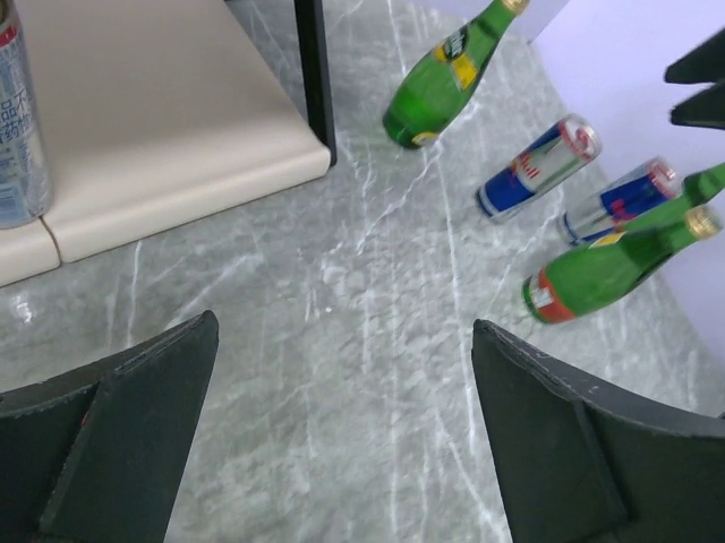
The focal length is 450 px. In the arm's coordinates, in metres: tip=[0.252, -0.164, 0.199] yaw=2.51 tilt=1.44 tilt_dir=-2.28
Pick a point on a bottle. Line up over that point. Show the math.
Bottle: at (438, 85)
Where the gripper would land: (216, 428)
Offset right in the image: about 0.138 m
Offset up in the image: about 0.325 m
Image right, in the arm's axes = (cos(yaw), sin(yaw)) = (cos(2.51), sin(2.51)) = (-0.807, 0.590)
Image up, in the arm's axes = (-sin(yaw), cos(yaw)) = (-0.590, -0.807)
Move = offset right * image right + offset up * image up = 0.138 * (-0.807, 0.590) + 0.325 * (-0.590, -0.807) = (-0.303, -0.181) m
Target = tip + move = (0.252, -0.164) + (-0.303, -0.181) = (-0.051, -0.345) m
Length of the move = sqrt((-0.303)^2 + (-0.181)^2) = 0.353 m
Lined up before the move (within 0.02 m)? 0.353 >= 0.02, so no
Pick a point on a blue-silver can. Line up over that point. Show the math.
Blue-silver can: at (24, 172)
Where the gripper would land: (216, 428)
Offset right in the image: about -0.134 m
Offset up in the image: about 0.099 m
Image right, in the arm's axes = (cos(yaw), sin(yaw)) = (cos(2.51), sin(2.51)) = (-0.807, 0.590)
Image up, in the arm's axes = (-sin(yaw), cos(yaw)) = (-0.590, -0.807)
Move = offset right * image right + offset up * image up = -0.134 * (-0.807, 0.590) + 0.099 * (-0.590, -0.807) = (0.050, -0.159) m
Target = tip + move = (0.252, -0.164) + (0.050, -0.159) = (0.302, -0.323) m
Length of the move = sqrt(0.050^2 + (-0.159)^2) = 0.167 m
Lined up before the move (within 0.02 m)? 0.167 >= 0.02, so no
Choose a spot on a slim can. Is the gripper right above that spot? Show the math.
Slim can: at (570, 144)
Where the gripper would land: (216, 428)
Offset right in the image: about 0.261 m
Offset up in the image: about 0.270 m
Image right, in the arm's axes = (cos(yaw), sin(yaw)) = (cos(2.51), sin(2.51)) = (-0.807, 0.590)
Image up, in the arm's axes = (-sin(yaw), cos(yaw)) = (-0.590, -0.807)
Move = offset right * image right + offset up * image up = 0.261 * (-0.807, 0.590) + 0.270 * (-0.590, -0.807) = (-0.370, -0.064) m
Target = tip + move = (0.252, -0.164) + (-0.370, -0.064) = (-0.118, -0.228) m
Length of the move = sqrt((-0.370)^2 + (-0.064)^2) = 0.375 m
Lined up (within 0.02 m)? 0.375 >= 0.02, so no
